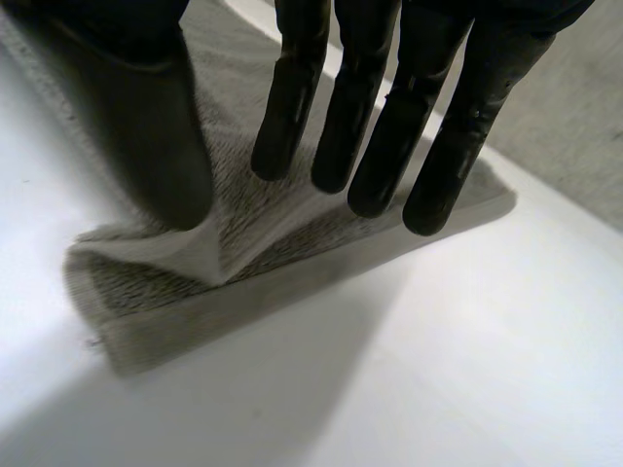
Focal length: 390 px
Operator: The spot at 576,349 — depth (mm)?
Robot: The spot at 576,349 lies at roughly 247 mm from the camera.
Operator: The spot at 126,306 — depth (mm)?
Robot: The spot at 126,306 lies at roughly 137 mm from the camera.
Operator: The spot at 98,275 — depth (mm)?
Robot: The spot at 98,275 lies at roughly 142 mm from the camera.
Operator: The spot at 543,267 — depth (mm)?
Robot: The spot at 543,267 lies at roughly 323 mm from the camera.
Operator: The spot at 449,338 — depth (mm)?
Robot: The spot at 449,338 lies at roughly 201 mm from the camera.
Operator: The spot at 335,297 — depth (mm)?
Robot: The spot at 335,297 lies at roughly 187 mm from the camera.
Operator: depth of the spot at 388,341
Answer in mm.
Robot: Seen from the camera, the spot at 388,341 lies at a depth of 181 mm.
